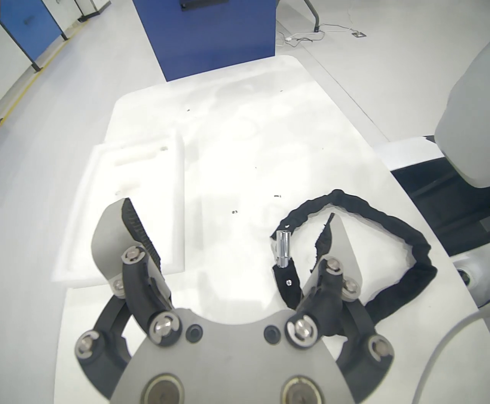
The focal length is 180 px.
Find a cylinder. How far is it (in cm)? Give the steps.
Pixel: (281, 248)
Endpoints: (283, 230), (283, 267)
Span in the image = 267 - 230 = 37 px
Actual span ~ 4.8 cm
Distance from the camera = focal length * actual span / span in the image = 180 * 4.8 / 37 = 23.4 cm
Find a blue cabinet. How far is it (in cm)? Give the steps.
Pixel: (211, 34)
Endpoints: (149, 40), (275, 40)
Span in the image = 275 - 149 = 126 px
Actual span ~ 40.3 cm
Distance from the camera = focal length * actual span / span in the image = 180 * 40.3 / 126 = 57.6 cm
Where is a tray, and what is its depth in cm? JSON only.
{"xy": [127, 184], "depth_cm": 35.2}
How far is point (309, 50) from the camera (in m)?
1.778
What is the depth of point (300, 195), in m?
0.319
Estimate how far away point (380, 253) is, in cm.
25.2
